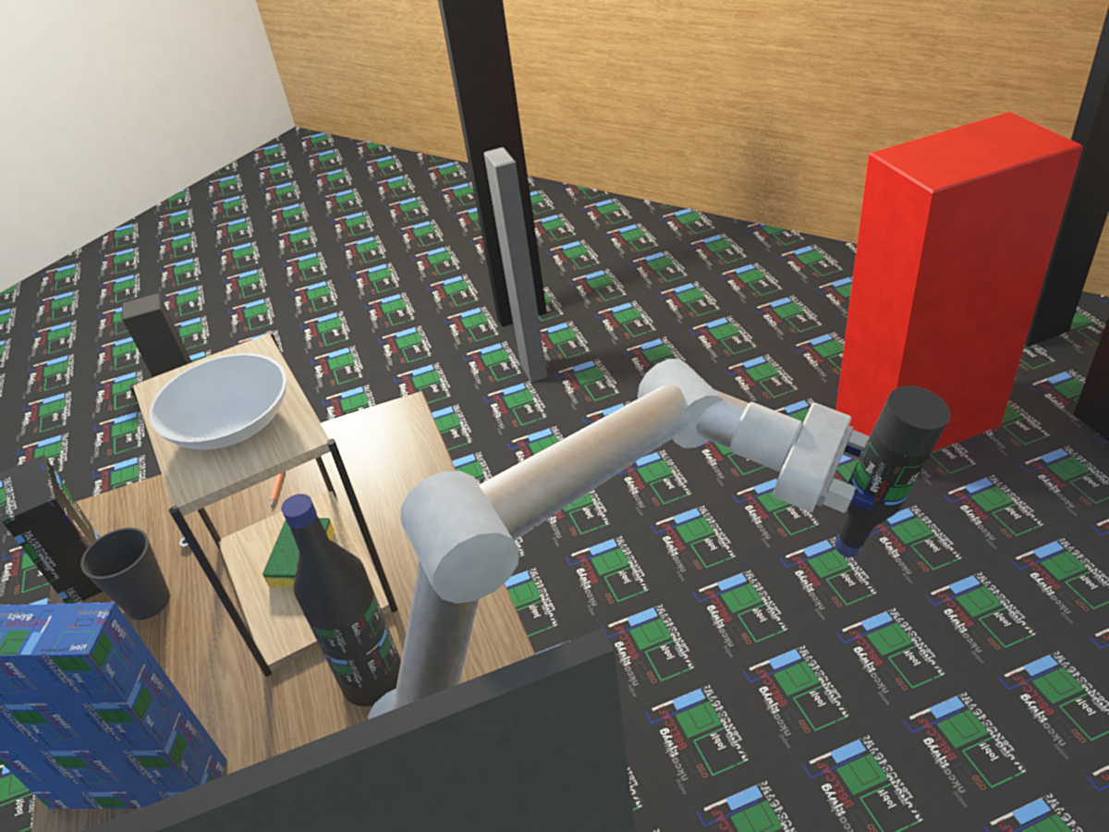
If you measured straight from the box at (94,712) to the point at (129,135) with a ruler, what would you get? About 3.69 metres.
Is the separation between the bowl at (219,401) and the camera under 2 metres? Yes.
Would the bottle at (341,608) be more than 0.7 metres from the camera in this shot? Yes.
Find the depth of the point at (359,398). The camera is 2.86 metres from the point at (359,398).
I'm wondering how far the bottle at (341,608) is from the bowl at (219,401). Close to 0.28 metres.
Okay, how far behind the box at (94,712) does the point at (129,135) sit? Something like 3.06 metres.
